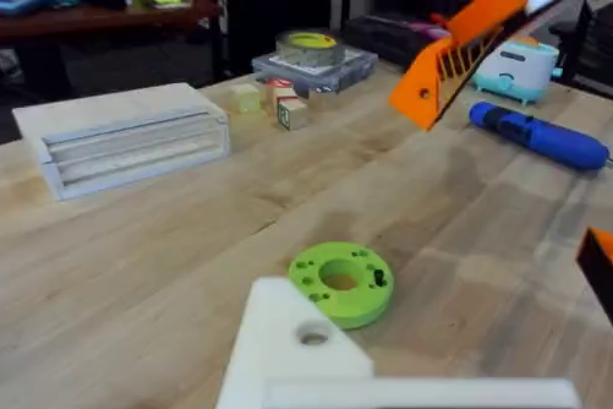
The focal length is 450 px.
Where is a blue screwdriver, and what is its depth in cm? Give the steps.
Pixel: (568, 146)
Endpoints: (539, 152), (549, 123)
Apparent span = sqrt((549 - 539)^2 + (152 - 123)^2) = 31 px
True span: about 4.2 cm
Distance = focal length * true span / apparent span = 450 * 4.2 / 31 = 61.0 cm
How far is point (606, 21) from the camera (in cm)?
154.0
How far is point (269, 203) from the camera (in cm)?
47.0
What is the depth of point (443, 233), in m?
0.467
